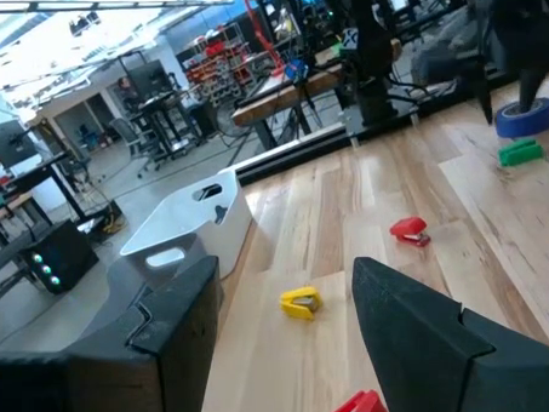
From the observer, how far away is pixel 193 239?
0.475m

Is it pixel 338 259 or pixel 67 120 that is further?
pixel 67 120

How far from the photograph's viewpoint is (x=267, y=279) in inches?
18.47

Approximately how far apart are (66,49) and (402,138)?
513.1 centimetres

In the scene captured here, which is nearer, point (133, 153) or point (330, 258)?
point (330, 258)

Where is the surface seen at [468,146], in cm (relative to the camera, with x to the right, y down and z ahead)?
(26.0, -8.0, 53.9)

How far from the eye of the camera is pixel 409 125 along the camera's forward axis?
70.8cm

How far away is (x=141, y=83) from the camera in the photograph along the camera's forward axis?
16.388ft

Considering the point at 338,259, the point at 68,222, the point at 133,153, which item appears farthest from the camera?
the point at 133,153

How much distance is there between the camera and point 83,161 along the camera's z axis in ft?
15.642

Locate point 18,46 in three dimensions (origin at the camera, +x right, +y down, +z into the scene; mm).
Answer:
(-2897, -1805, 4315)

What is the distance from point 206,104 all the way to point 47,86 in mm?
1903

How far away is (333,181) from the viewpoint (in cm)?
63.5

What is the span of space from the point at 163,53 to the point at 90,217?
7.566 feet

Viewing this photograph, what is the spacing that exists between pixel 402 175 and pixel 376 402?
0.351 meters

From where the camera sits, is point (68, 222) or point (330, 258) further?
point (68, 222)

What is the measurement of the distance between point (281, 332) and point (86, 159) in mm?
5092

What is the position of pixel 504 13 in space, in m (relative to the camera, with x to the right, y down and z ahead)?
(0.244, -0.204, 0.428)

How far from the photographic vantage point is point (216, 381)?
0.355m

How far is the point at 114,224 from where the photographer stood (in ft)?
13.759

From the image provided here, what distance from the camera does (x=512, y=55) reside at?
0.403 metres

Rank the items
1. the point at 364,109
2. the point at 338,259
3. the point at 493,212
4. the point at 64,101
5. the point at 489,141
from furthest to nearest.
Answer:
the point at 64,101 → the point at 364,109 → the point at 489,141 → the point at 338,259 → the point at 493,212

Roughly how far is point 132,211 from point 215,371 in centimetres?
407.7
